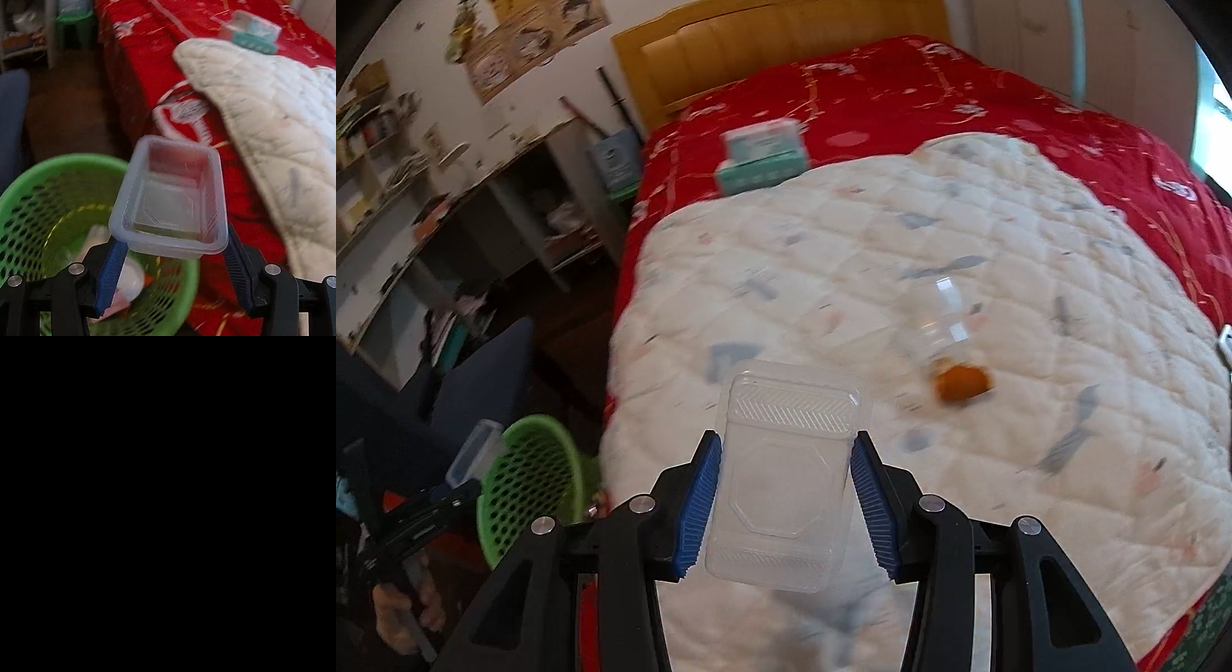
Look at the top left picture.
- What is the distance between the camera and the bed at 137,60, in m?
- 0.507 meters.
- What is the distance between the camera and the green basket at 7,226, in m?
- 0.229 meters.
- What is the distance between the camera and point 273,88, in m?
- 0.342 meters.
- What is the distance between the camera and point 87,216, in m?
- 0.417 meters.
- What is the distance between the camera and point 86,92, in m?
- 1.077 meters.
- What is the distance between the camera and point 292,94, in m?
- 0.352 meters.
